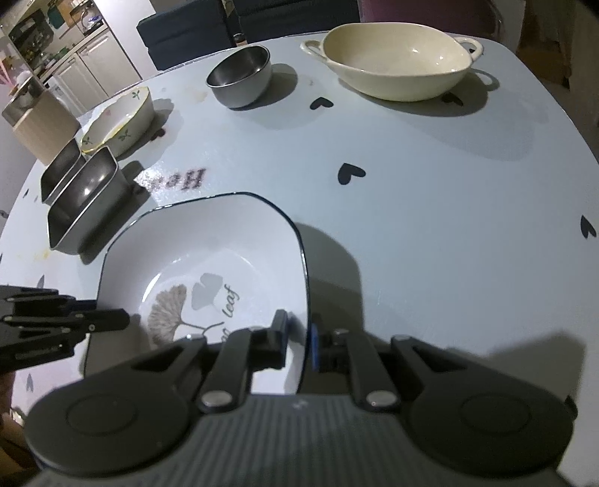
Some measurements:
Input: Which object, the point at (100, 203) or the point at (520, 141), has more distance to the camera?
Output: the point at (100, 203)
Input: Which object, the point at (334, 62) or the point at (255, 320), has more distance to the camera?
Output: the point at (334, 62)
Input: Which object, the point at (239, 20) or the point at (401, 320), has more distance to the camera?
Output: the point at (239, 20)
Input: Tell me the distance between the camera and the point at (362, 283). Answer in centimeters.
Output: 18.9 cm
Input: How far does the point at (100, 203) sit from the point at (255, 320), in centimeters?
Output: 23.4 cm
